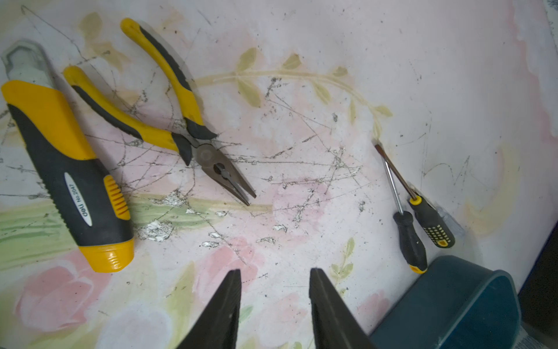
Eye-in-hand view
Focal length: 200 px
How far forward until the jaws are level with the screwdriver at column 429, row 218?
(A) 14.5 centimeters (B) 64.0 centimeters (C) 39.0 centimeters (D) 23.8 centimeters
(A)
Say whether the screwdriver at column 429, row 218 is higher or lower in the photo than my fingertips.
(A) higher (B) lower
(A)
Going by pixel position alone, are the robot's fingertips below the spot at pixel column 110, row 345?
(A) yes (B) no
(B)
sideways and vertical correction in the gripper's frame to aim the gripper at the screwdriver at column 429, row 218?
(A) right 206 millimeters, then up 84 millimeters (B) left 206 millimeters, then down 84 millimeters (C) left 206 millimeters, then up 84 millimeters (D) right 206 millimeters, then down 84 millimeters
(D)
